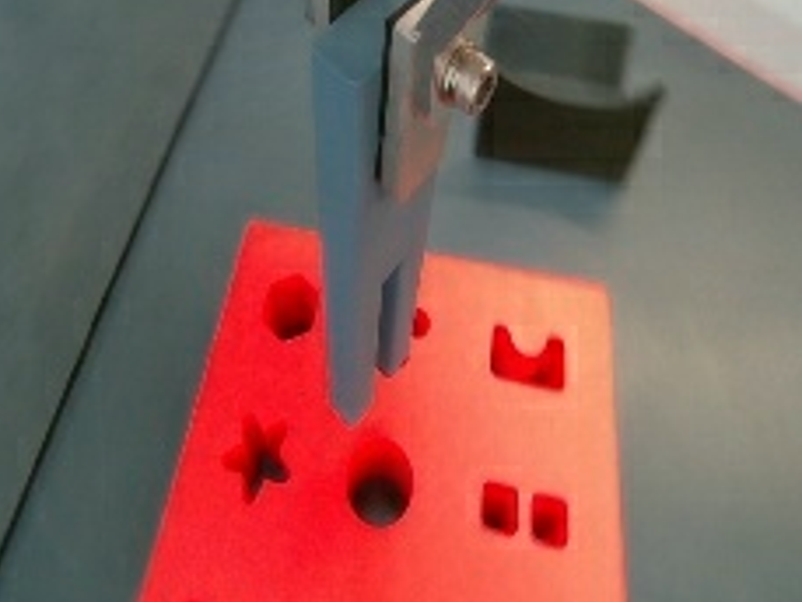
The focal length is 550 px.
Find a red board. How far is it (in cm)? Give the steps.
Position in the image: (292, 582)
Edge pixels: (183, 455), (618, 455)
Size in the image = 618 - 183 = 435 px
True size ~ 23.2 cm
Depth = focal length * true size / size in the image = 550 * 23.2 / 435 = 29.3 cm
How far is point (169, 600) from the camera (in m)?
0.266
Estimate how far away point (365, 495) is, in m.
0.322
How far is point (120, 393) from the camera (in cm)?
36.8
